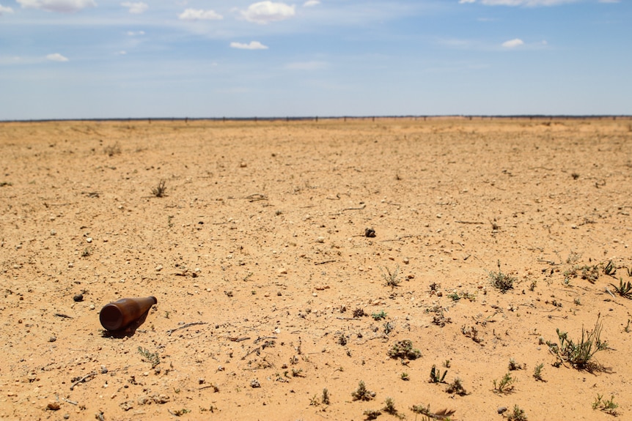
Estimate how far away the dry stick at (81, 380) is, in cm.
396.4
